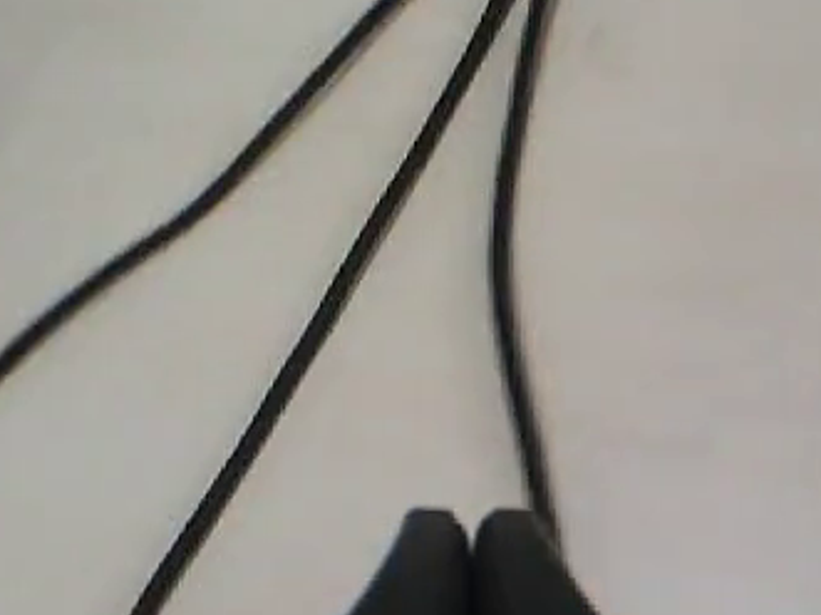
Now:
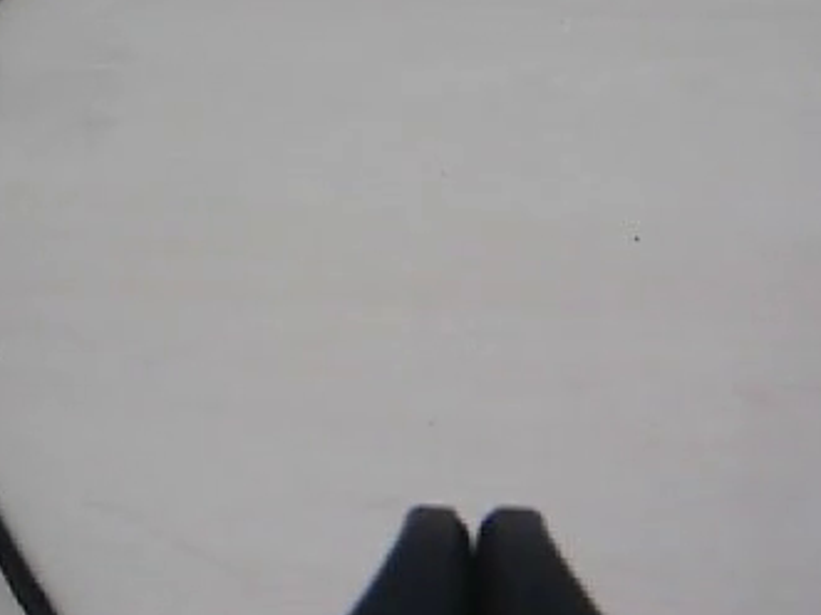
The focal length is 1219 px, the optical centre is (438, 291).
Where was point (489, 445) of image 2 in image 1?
out of view
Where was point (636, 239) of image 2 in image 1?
out of view
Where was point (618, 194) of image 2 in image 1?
out of view
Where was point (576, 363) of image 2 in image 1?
out of view
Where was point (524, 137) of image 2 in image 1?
out of view
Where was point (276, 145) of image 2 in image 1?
out of view
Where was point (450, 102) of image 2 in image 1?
out of view
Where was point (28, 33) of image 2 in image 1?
out of view
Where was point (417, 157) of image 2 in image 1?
out of view
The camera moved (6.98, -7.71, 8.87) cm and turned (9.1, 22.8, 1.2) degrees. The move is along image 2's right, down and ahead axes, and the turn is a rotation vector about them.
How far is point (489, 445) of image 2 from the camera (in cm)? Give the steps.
Match in image 1: out of view, so can't triangulate
Estimated depth ≈ 35.0 cm
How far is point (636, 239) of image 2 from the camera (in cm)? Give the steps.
Match in image 1: out of view, so can't triangulate
Estimated depth ≈ 39.4 cm
